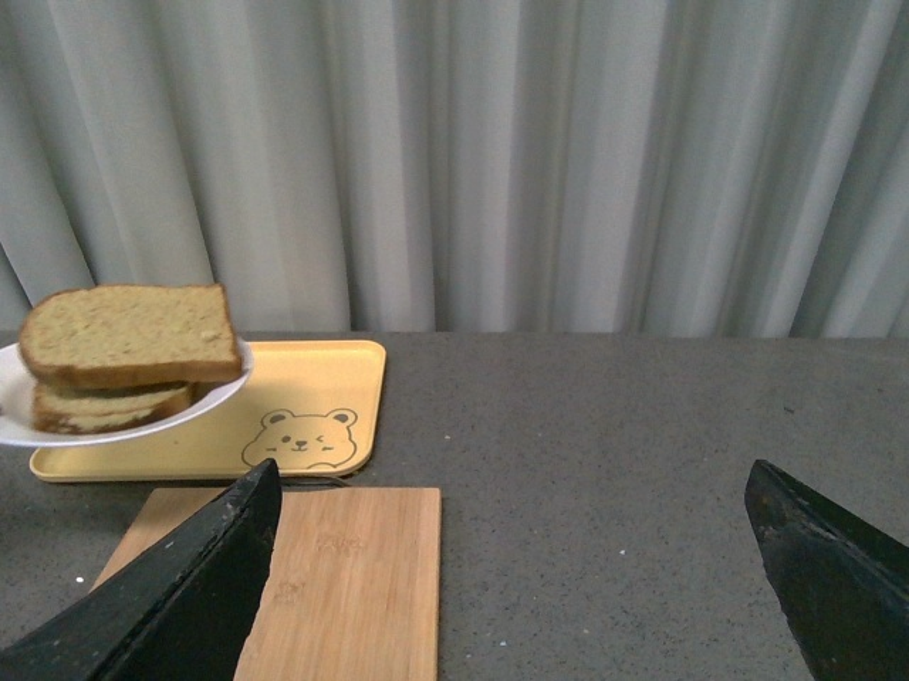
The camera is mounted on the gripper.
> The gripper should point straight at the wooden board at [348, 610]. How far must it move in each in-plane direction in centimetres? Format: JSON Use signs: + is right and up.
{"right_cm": -7.8, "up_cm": -26.5}
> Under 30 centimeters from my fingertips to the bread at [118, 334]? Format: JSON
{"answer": false}
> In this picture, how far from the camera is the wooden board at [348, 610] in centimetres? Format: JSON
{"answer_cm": 36.9}
